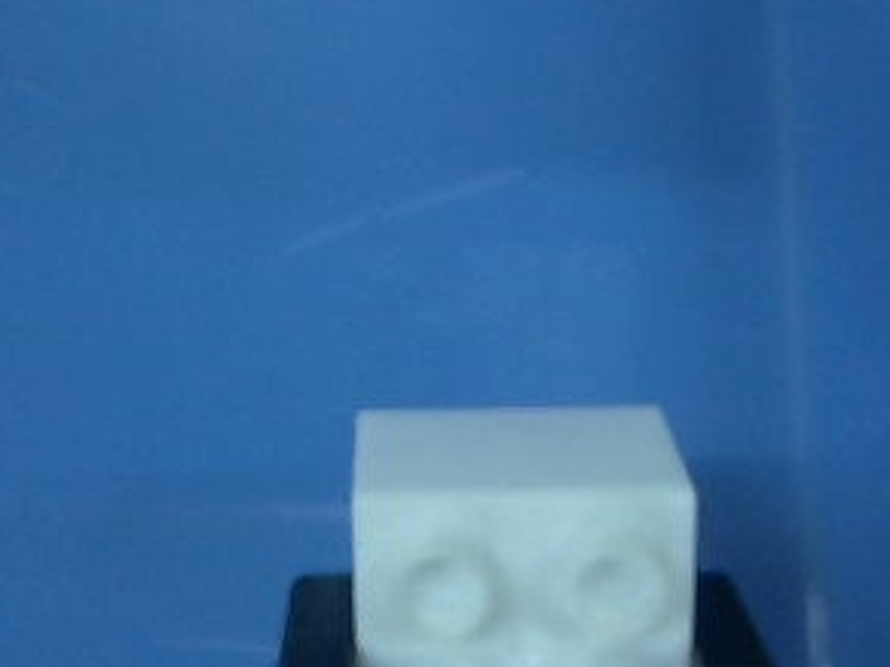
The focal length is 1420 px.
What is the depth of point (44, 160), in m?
0.21
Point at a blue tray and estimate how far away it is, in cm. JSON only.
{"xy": [65, 26], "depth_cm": 20.3}
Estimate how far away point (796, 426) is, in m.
0.20
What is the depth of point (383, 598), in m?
0.13
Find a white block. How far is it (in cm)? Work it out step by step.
Pixel: (527, 561)
Endpoints: (356, 599), (692, 599)
Span in pixels = 692 - 356 = 336 px
True span ≈ 3.1 cm
Depth = focal length × true span / span in pixels = 1420 × 3.1 / 336 = 13.1 cm
